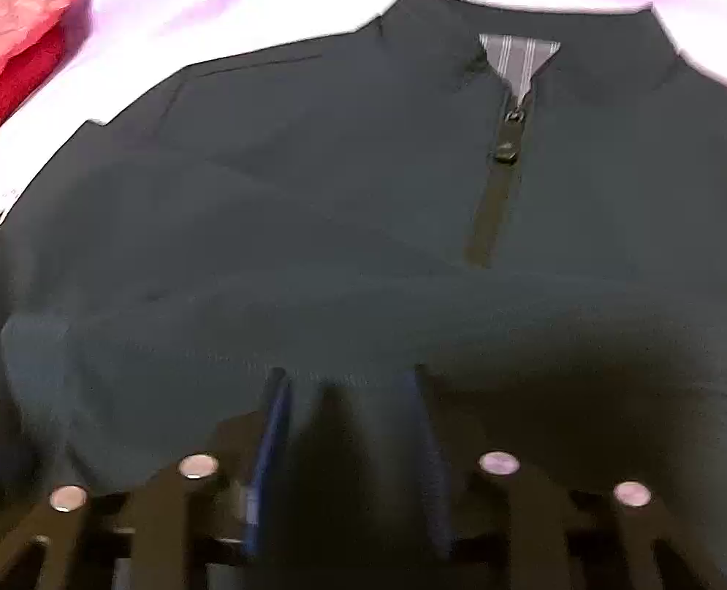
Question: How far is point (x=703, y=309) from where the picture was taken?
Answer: ~12.6 cm.

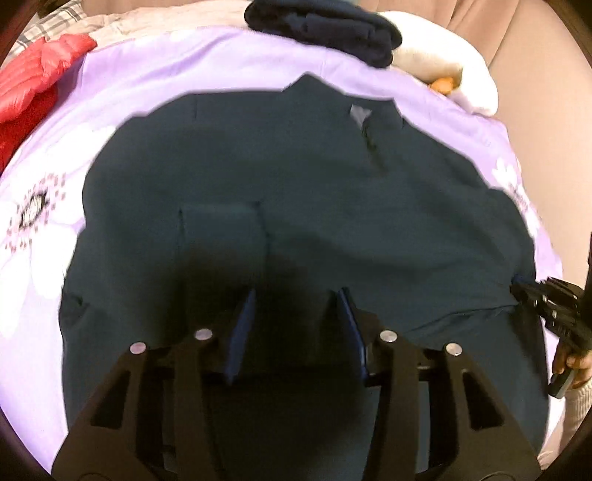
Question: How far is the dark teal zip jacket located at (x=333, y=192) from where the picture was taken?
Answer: ~18.5 cm.

